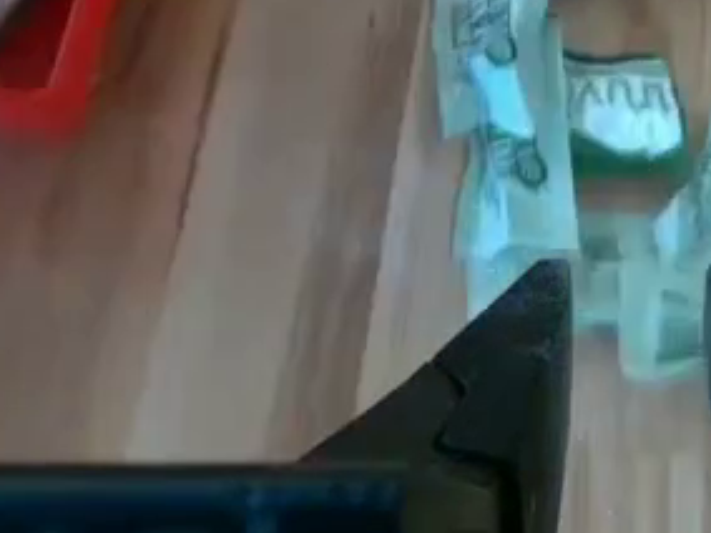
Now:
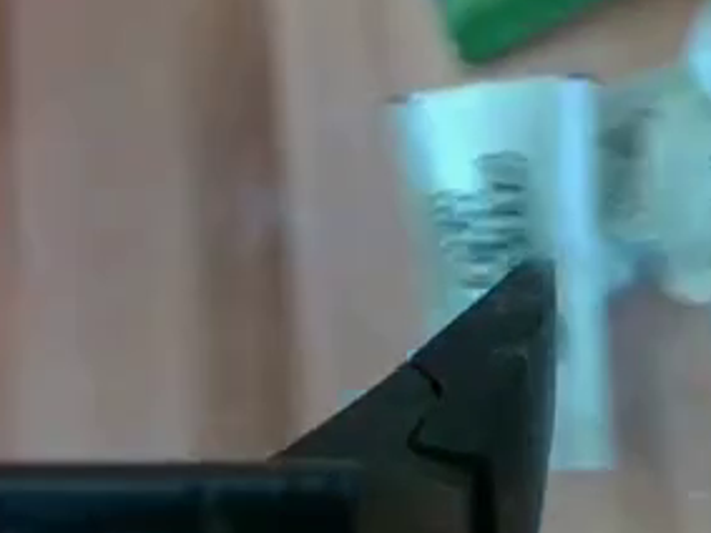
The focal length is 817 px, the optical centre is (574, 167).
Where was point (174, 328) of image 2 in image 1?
[283, 308]
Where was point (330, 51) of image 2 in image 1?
[433, 151]
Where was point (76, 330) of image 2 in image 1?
[213, 292]
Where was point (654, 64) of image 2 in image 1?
[637, 220]
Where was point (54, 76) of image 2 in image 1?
[243, 112]
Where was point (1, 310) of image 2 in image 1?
[163, 263]
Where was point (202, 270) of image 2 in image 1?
[312, 273]
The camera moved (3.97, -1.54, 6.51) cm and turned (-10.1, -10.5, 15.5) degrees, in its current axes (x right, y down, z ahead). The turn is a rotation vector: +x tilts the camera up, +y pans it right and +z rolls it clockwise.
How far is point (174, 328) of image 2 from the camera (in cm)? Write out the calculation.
In image 1: (283, 308)
Lens distortion: small
With the camera's turn undone = (283, 308) rotated by (10.1, 10.5, -15.5) degrees = (472, 209)
Shift in x = 472 − 174 = 298 px
Pixels from centre = 472 − 574 = -102 px
Depth = (focal length × move right − pixels from centre × move ahead) ÷ shift = (817 × 3.97 − (-102) × 6.51) ÷ 298 = (3243.49 − (-664.02)) ÷ 298 = 3907.51 ÷ 298 = 13.1 cm
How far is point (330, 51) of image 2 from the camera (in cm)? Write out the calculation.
In image 1: (433, 151)
Lens distortion: small
With the camera's turn undone = (433, 151) rotated by (10.1, 10.5, -15.5) degrees = (563, 26)
Shift in x = 563 − 330 = 233 px
Pixels from centre = 563 − 574 = -11 px
Depth = (focal length × move right − pixels from centre × move ahead) ÷ shift = (817 × 3.97 − (-11) × 6.51) ÷ 233 = (3243.49 − (-71.61)) ÷ 233 = 3315.1 ÷ 233 = 14.2 cm
